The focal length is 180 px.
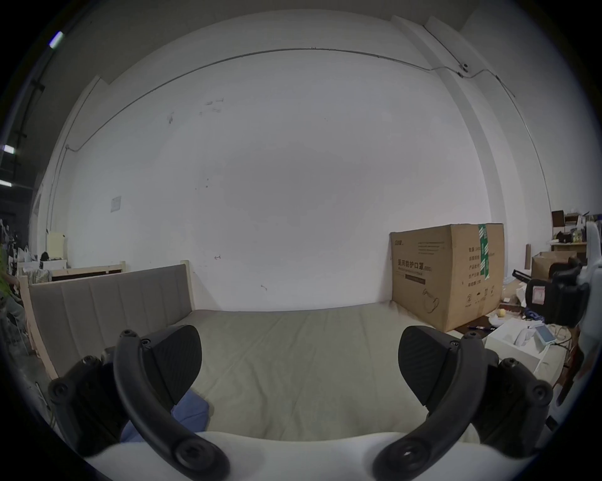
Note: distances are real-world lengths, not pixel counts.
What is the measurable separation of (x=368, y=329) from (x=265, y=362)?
1.672 feet

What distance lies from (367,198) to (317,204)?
36.6cm

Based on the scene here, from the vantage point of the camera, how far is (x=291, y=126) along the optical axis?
3.985 feet

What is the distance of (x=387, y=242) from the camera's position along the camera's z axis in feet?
3.90

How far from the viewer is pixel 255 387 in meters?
0.42

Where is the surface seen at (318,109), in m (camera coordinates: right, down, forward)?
(0.138, -1.103, 1.216)

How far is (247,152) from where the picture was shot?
47.75 inches

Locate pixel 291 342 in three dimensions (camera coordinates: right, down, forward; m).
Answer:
(-0.044, 0.456, 0.718)

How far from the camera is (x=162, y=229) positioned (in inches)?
46.90

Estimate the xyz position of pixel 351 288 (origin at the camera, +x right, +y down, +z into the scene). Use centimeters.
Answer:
(35.2, 33.3, 118.3)

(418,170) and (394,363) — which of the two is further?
(418,170)

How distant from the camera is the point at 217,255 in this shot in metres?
1.20

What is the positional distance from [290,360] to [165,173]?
1688 millimetres

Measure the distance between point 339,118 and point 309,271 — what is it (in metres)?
1.24

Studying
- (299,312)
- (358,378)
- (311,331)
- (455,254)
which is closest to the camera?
(358,378)

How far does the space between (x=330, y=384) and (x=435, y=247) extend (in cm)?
73.8

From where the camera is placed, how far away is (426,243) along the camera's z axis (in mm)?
771

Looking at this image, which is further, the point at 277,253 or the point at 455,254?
the point at 277,253

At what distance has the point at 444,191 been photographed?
1.18 meters

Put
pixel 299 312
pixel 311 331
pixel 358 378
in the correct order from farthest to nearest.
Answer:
1. pixel 299 312
2. pixel 311 331
3. pixel 358 378

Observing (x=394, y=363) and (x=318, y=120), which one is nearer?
(x=394, y=363)

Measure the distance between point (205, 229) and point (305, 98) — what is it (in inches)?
54.07

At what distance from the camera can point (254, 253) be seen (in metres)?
1.19
